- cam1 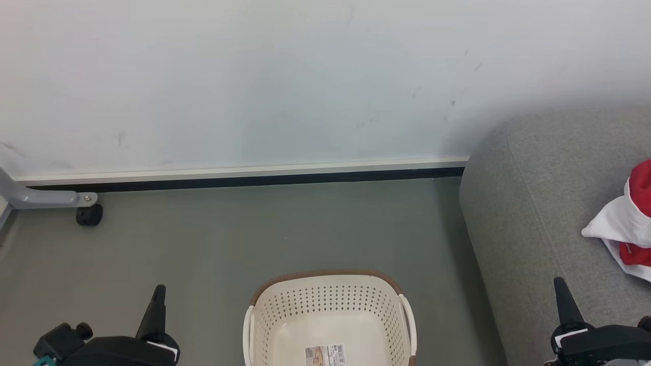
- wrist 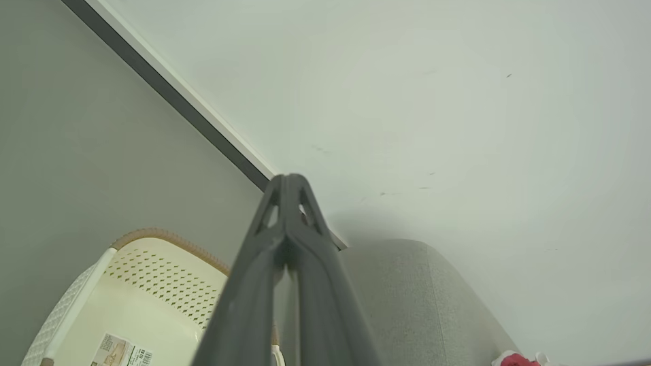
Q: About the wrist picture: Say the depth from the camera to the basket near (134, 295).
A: 49.6 centimeters
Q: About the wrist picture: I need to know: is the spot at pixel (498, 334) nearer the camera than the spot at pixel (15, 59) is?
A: no
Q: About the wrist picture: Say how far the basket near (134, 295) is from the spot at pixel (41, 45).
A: 47.3 centimeters
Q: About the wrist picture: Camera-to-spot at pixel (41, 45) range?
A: 51.4 centimeters
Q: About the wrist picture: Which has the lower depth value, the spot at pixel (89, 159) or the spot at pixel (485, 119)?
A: the spot at pixel (89, 159)
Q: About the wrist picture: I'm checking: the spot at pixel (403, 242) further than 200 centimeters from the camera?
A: no
